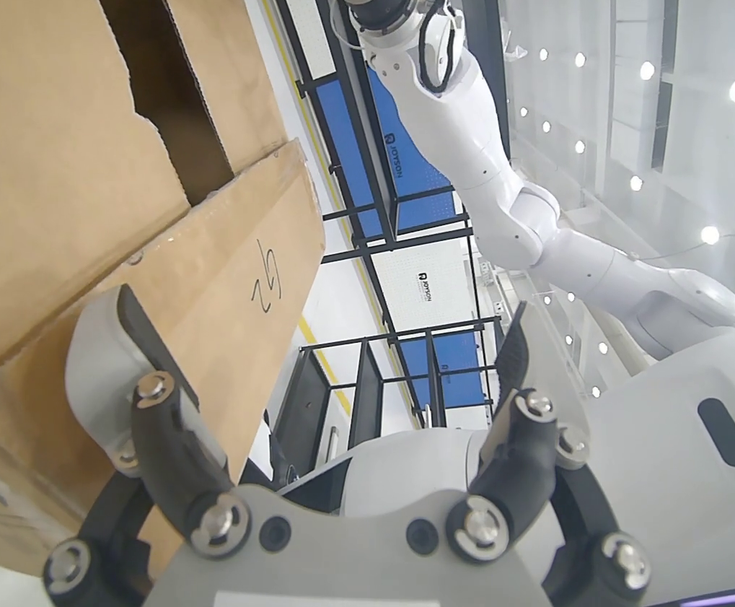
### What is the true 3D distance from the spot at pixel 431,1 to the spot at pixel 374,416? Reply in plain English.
Looks like 1.602 m.

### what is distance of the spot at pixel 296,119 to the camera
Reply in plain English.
It's about 2.582 m away.

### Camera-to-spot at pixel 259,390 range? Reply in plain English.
It's roughly 0.201 m from the lens.

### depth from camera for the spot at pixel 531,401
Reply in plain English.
Somewhere near 0.079 m.

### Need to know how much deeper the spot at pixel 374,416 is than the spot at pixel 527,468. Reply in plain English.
by 1.605 m

